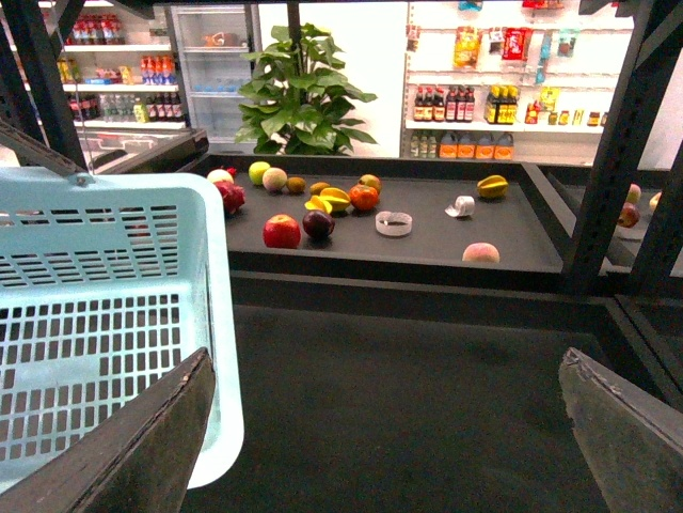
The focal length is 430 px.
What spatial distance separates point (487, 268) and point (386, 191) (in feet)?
2.045

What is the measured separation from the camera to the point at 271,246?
3.500 feet

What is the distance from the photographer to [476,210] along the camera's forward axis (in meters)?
1.261

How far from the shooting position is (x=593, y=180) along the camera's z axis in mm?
696

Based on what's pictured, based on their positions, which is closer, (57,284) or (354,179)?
(57,284)

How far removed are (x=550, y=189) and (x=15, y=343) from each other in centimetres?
127.1

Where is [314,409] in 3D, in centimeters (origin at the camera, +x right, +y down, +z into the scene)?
(-4.2, 22.0, 63.0)

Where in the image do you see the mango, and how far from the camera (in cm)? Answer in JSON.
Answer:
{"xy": [334, 193], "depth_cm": 127.6}

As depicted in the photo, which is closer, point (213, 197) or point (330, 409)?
point (213, 197)

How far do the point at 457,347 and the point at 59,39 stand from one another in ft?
3.190

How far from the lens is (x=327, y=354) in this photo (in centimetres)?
73.2

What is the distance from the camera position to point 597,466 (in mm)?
86

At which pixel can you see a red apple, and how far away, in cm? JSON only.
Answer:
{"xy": [281, 230], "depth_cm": 105.4}

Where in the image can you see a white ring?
[393,222]

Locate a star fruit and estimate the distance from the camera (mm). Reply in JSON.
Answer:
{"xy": [492, 187], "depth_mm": 1324}

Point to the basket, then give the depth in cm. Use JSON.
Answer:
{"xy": [96, 320], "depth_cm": 50.0}

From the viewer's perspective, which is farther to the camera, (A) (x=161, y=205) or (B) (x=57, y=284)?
(B) (x=57, y=284)

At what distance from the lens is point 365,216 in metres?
1.236

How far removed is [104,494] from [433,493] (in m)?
0.542

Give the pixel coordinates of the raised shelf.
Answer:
[427, 230]

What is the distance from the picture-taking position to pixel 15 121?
79.3cm

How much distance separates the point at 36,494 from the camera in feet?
0.198

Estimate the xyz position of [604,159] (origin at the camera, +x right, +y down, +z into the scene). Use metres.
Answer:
(0.413, -0.160, 0.663)
